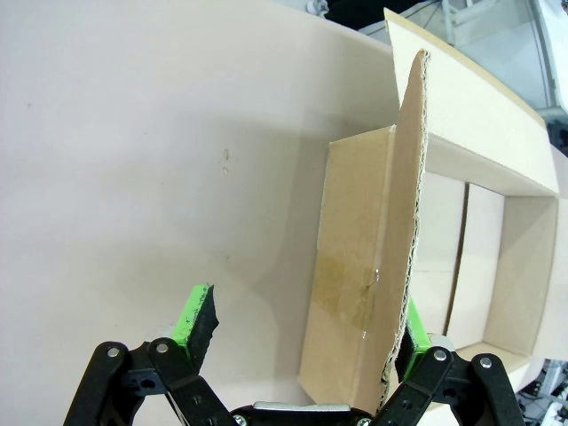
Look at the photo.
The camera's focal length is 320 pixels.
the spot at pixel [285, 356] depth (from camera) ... 313 mm
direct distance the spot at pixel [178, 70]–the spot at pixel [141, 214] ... 132 mm
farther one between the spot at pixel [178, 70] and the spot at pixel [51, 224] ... the spot at pixel [178, 70]
